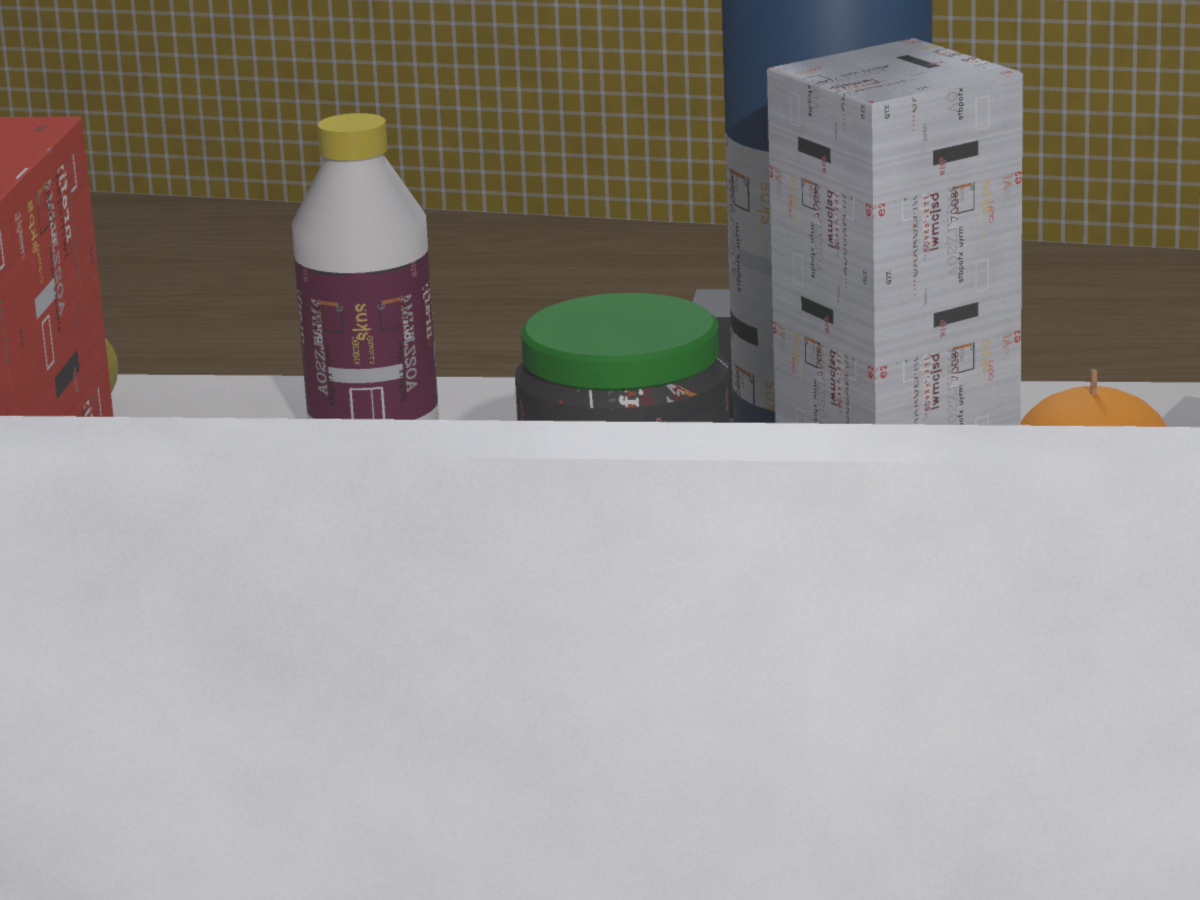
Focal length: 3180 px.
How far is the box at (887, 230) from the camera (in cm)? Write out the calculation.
True size ~ 9.8 cm
Edge pixels: (771, 230), (1021, 232)
Apparent size = sqrt((1021 - 771)**2 + (232 - 230)**2) = 250 px
Depth = focal length * true size / apparent size = 3180 * 9.8 / 250 = 124.7 cm
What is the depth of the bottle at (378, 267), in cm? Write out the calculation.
True size ~ 5.9 cm
Edge pixels: (295, 273), (428, 264)
Apparent size = sqrt((428 - 295)**2 + (273 - 264)**2) = 133 px
Depth = focal length * true size / apparent size = 3180 * 5.9 / 133 = 141.1 cm
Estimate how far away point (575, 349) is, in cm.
125.6
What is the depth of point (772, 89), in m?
1.238
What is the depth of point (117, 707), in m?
0.653
